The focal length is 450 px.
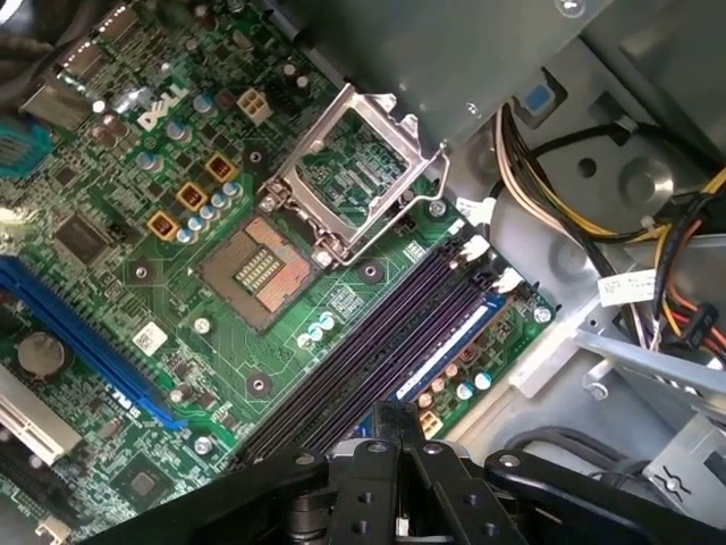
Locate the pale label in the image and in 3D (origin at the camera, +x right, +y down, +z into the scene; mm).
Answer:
[459, 338], at (40, 26, 186)

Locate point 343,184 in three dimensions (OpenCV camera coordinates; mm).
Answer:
(-10, -43, 210)

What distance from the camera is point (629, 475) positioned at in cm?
20.4

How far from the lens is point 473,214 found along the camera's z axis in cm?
22.1

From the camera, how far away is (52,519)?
209 mm

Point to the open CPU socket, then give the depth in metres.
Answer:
(258,266), 0.209 metres

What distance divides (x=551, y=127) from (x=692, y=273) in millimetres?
93

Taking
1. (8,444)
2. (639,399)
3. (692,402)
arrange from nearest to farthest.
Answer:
(692,402)
(8,444)
(639,399)

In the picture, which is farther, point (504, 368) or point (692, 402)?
point (504, 368)

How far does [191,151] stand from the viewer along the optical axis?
0.677 ft

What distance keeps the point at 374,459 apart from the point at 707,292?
175mm

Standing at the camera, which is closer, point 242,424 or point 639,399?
point 242,424

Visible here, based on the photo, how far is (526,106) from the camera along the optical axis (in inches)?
8.76

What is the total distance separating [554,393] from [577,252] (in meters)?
0.074

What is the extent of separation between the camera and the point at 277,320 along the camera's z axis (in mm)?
211

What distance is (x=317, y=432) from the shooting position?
8.23 inches

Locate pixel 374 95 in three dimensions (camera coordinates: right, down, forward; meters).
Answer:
(0.005, -0.074, 0.184)

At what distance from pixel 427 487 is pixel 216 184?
0.538 ft

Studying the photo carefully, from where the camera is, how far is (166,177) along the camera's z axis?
0.677 ft
